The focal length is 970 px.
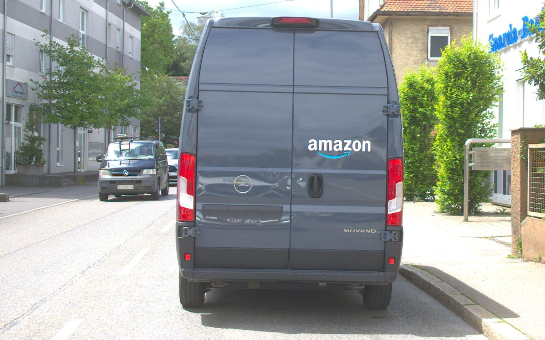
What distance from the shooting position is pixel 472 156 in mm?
19424

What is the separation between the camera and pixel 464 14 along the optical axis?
45.4m

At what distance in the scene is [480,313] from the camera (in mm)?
8695

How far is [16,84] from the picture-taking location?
131 ft

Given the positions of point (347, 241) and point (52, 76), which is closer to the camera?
point (347, 241)

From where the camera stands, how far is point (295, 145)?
8.23 metres

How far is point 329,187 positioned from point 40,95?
3689 cm

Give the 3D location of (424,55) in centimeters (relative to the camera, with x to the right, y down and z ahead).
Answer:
(723, -520, 4579)

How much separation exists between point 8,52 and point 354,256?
3346cm

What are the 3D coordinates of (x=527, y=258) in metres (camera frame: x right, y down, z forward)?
(3.41, 1.22, 12.93)

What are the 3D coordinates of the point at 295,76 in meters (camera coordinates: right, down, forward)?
(0.21, -0.77, 8.30)

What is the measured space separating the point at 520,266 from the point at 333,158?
4.98 meters

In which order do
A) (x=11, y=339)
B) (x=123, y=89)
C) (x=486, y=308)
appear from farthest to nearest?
(x=123, y=89), (x=486, y=308), (x=11, y=339)

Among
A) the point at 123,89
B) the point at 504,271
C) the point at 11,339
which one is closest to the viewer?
the point at 11,339

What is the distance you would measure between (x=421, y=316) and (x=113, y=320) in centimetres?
288

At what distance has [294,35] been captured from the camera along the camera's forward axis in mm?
8360

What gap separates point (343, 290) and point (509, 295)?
2.20m

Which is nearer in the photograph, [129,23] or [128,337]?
[128,337]

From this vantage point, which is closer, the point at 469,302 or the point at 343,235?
the point at 343,235

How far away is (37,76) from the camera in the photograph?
141ft

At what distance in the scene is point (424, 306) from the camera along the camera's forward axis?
993cm

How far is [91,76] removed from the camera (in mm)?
42538

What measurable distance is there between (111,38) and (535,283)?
48.0m
